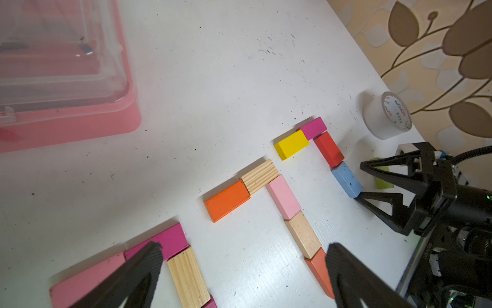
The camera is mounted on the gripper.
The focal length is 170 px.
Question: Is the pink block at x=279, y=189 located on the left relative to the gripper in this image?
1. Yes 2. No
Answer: 2. No

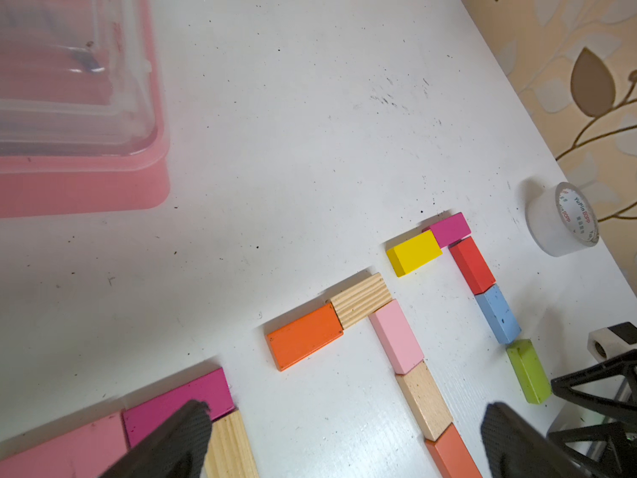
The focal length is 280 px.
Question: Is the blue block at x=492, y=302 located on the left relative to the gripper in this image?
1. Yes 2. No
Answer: 2. No

